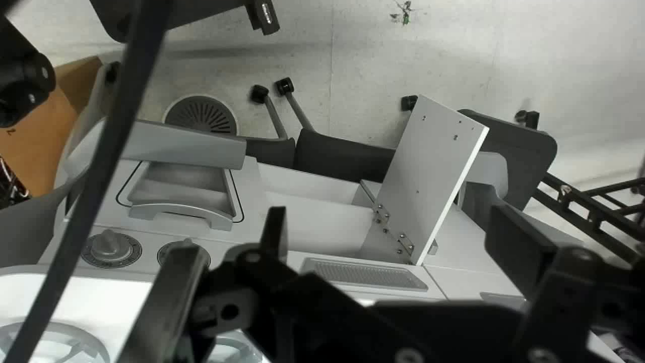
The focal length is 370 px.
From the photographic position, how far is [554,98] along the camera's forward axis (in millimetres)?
1490

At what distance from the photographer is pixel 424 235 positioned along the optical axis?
1.919ft

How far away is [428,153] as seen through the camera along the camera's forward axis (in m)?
0.609

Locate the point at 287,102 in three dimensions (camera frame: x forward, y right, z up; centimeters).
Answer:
(124.5, -11.6, 26.6)

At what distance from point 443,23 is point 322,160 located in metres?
0.744

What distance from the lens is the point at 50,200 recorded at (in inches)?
18.85

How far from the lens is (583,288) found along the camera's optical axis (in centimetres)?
9.4

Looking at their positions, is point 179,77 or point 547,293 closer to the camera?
point 547,293

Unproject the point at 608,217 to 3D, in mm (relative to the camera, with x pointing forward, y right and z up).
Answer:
(1103, 856, -106)

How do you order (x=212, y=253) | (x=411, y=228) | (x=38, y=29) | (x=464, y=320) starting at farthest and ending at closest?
(x=38, y=29) → (x=411, y=228) → (x=212, y=253) → (x=464, y=320)

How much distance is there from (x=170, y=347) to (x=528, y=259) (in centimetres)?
11.9

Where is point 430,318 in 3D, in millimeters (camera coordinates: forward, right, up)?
(92, 27, -34)

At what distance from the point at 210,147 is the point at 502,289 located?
0.532m

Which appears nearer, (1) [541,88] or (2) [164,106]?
(2) [164,106]

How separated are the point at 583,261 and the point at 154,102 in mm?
1234

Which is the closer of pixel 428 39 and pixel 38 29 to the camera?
pixel 38 29

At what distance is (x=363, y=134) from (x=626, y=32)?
3.557ft

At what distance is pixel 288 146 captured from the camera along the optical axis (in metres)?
0.843

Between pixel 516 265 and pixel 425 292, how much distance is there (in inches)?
16.36

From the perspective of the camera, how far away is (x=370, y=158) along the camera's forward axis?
0.862 m

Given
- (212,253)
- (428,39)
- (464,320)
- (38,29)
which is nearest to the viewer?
(464,320)

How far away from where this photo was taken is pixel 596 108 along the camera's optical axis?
155.6 cm

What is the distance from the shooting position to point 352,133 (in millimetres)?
1361
